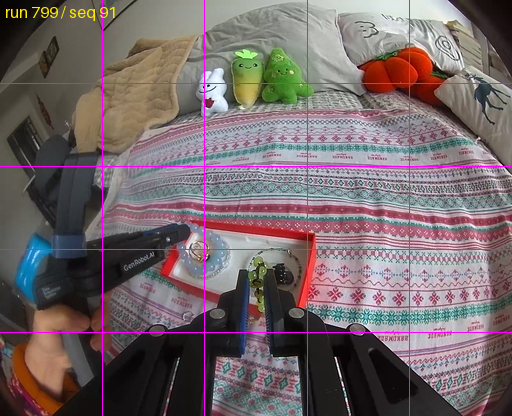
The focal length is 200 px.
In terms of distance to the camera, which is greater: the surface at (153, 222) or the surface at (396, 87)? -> The surface at (396, 87) is more distant.
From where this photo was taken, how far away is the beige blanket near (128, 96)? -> Its depth is about 671 millimeters.
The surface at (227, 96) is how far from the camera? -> Somewhere near 599 millimeters.
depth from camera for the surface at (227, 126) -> Looks like 469 millimeters.
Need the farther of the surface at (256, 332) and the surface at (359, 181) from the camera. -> Farther: the surface at (359, 181)
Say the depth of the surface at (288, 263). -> Roughly 219 millimeters.
